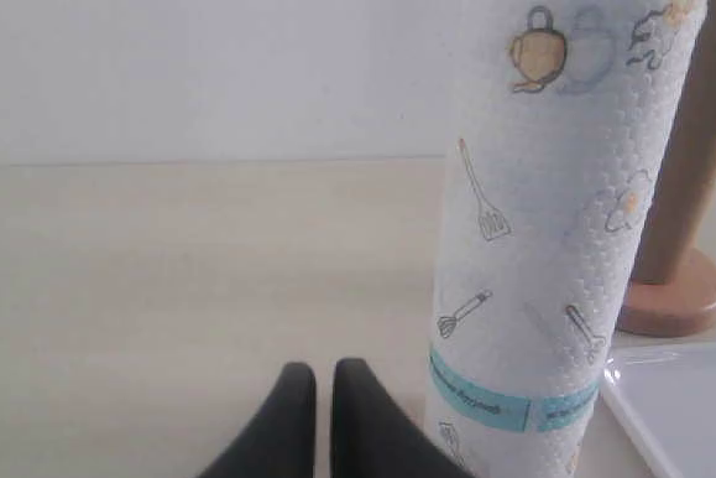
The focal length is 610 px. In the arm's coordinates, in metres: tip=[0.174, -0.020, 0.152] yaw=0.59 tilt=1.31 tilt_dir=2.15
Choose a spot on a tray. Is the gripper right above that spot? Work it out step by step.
Tray: at (685, 434)
Going straight down, the gripper lands: below the picture
Offset right in the picture ≈ 0.204 m
Offset up in the picture ≈ 0.149 m
Picture right, in the arm's axes = (cos(yaw), sin(yaw)) = (cos(0.59), sin(0.59)) = (0.831, 0.556)
Picture up, in the arm's axes = (-sin(yaw), cos(yaw)) = (-0.556, 0.831)
Move = offset right · picture right + offset up · picture up = 0.204 · (0.831, 0.556) + 0.149 · (-0.556, 0.831) = (0.087, 0.237) m
New position = tip + move = (0.174, -0.020) + (0.087, 0.237) = (0.261, 0.217) m
Length of the move = √(0.087² + 0.237²) = 0.252 m
Lined up (within 0.02 m)? 0.252 ≥ 0.02, so no
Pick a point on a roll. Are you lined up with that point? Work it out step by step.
Roll: at (549, 248)
Going straight down, the gripper lands: below the picture
Offset right in the picture ≈ 0.080 m
Offset up in the picture ≈ 0.105 m
Picture right, in the arm's axes = (cos(yaw), sin(yaw)) = (cos(0.59), sin(0.59)) = (0.831, 0.556)
Picture up, in the arm's axes = (-sin(yaw), cos(yaw)) = (-0.556, 0.831)
Move = offset right · picture right + offset up · picture up = 0.080 · (0.831, 0.556) + 0.105 · (-0.556, 0.831) = (0.008, 0.132) m
New position = tip + move = (0.174, -0.020) + (0.008, 0.132) = (0.182, 0.112) m
Length of the move = √(0.008² + 0.132²) = 0.132 m
Lined up (within 0.02 m)? 0.132 ≥ 0.02, so no
